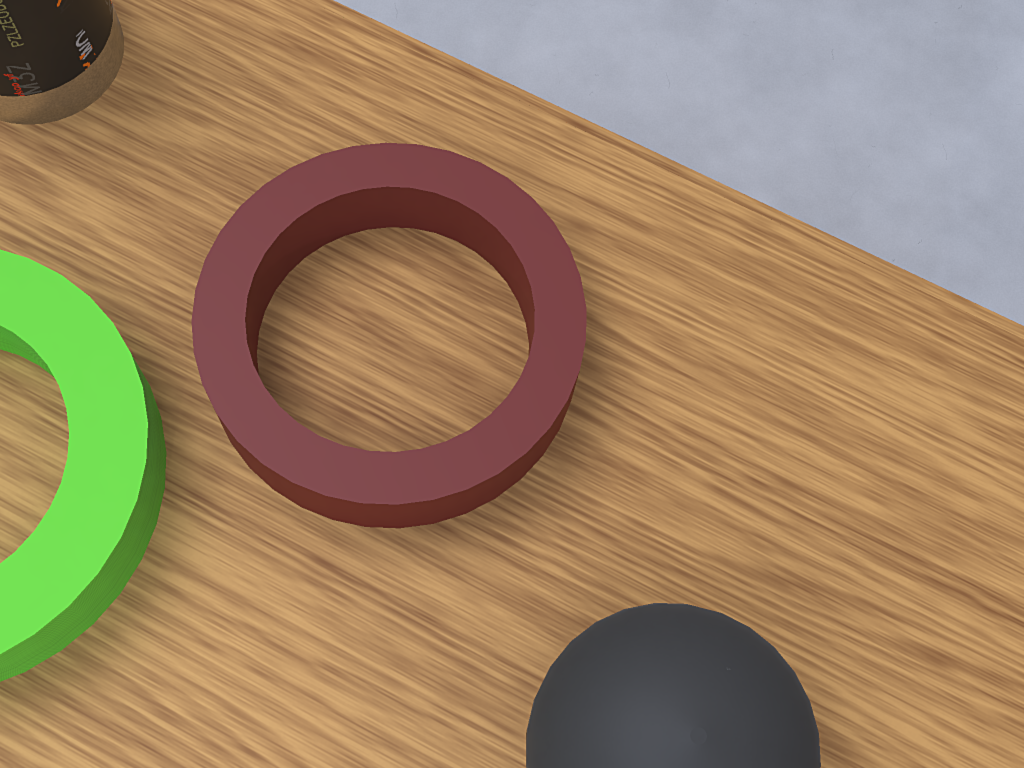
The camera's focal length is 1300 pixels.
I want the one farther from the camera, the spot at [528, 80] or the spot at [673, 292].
The spot at [528, 80].
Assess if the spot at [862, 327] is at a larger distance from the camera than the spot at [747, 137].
No.
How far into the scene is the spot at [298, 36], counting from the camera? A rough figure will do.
16 inches.
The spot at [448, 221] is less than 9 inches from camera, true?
No.
